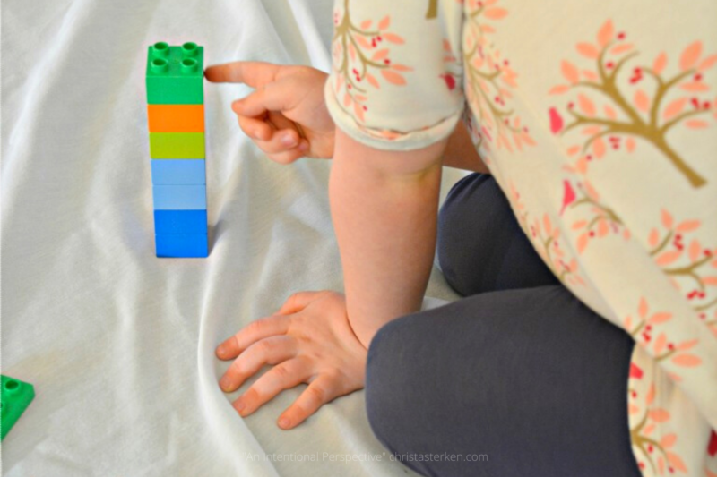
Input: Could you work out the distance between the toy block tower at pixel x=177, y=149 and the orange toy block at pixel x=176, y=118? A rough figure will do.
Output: 2 cm
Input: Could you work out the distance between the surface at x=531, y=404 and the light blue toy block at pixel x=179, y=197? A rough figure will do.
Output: 26 cm
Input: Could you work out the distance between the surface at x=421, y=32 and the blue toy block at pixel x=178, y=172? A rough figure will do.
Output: 24 cm
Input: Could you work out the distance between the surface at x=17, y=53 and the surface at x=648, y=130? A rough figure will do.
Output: 55 cm
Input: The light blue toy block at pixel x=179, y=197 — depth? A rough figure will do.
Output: 83 cm
